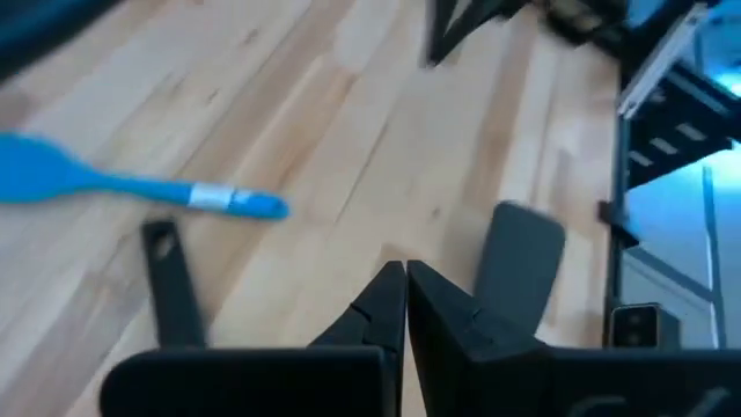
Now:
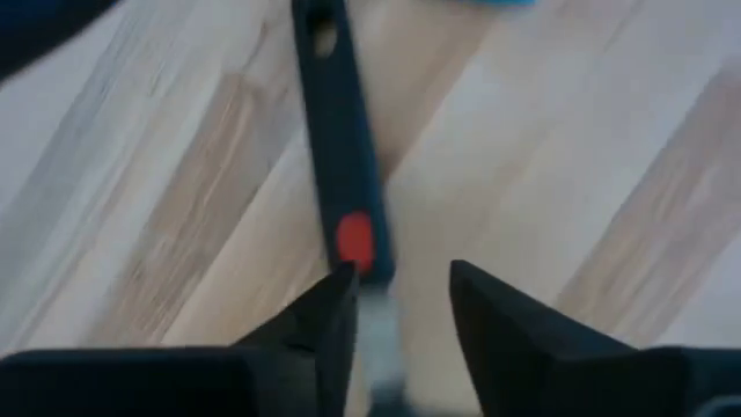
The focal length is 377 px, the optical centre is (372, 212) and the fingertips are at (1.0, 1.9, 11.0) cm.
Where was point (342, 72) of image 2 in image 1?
[175, 266]
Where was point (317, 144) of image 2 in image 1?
[160, 310]
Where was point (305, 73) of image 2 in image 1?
[151, 267]
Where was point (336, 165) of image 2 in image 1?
[173, 321]
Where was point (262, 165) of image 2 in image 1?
[115, 330]
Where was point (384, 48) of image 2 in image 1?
[202, 248]
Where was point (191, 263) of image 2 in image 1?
out of view
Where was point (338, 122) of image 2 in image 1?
[174, 295]
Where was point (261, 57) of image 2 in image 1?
[117, 260]
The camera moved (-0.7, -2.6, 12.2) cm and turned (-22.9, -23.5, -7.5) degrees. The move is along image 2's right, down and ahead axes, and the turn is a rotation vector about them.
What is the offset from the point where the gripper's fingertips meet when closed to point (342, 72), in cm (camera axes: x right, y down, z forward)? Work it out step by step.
Match in image 1: (175, 266)
Lens distortion: small
Corrected for the turn = (175, 266) rotated by (22.9, 23.5, 7.5) degrees = (348, 99)
Parallax in y = 99 − 72 = 27 px
Pixels from centre = 99 − 212 = -113 px
Depth = (focal length × move down − pixels from centre × move ahead) ÷ parallax = (377 × (-2.6) − (-113) × 12.2) ÷ 27 = (-980.2 − (-1378.6)) ÷ 27 = 398.4 ÷ 27 = 14.8 cm
Right of the camera = (x − centre x) × depth ÷ focal length = (342 − 372) × 14.8 ÷ 377 = -1.2 cm
Down from the camera = (y − centre y) × depth ÷ focal length = (72 − 212) × 14.8 ÷ 377 = -5.5 cm
Offset = (right, down, depth) − fingertips = (-1.2, -5.5, 14.8) − (1.0, 1.9, 11.0) = (-2.2, -7.4, 3.8) cm
Is that point where the fingertips would close? no
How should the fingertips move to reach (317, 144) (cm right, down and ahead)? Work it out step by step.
Match in image 1: (160, 310)
Lens distortion: small, but the shift is too small to rely on once the turn is undone
Depth by eye ≈ 14.0 cm
Right of the camera = (x − centre x) × depth ÷ focal length = (317 − 372) × 14.0 ÷ 377 = -2.0 cm
Down from the camera = (y − centre y) × depth ÷ focal length = (144 − 212) × 14.0 ÷ 377 = -2.5 cm
Offset = (right, down, depth) − fingertips = (-2.0, -2.5, 14.0) − (1.0, 1.9, 11.0) = (-3.0, -4.4, 3.0) cm
Is that point where the fingertips would close? no
